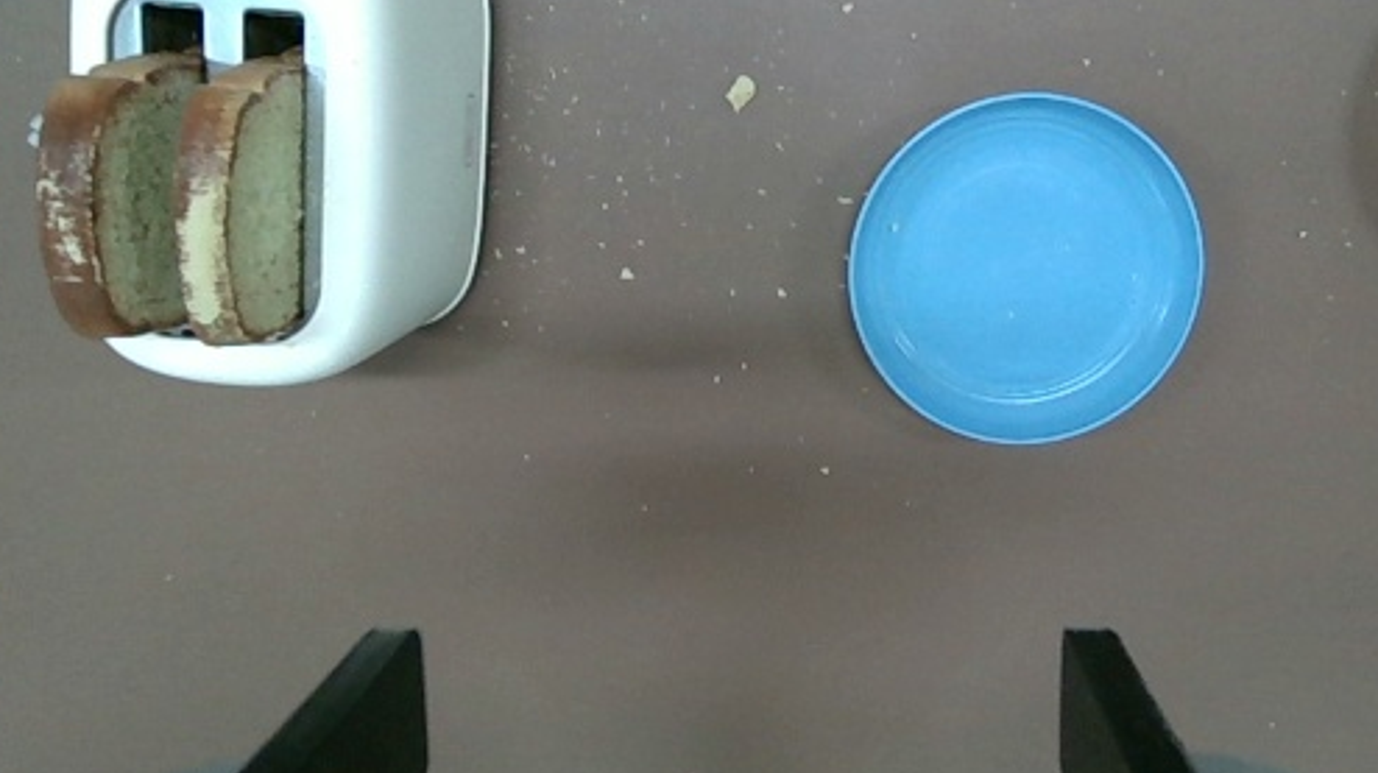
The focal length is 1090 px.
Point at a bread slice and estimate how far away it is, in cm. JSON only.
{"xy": [110, 140], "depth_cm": 37.9}
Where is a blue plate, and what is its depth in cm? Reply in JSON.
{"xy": [1025, 252], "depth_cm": 61.9}
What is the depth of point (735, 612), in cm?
65.6
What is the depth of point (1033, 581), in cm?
65.7
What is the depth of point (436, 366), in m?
0.627
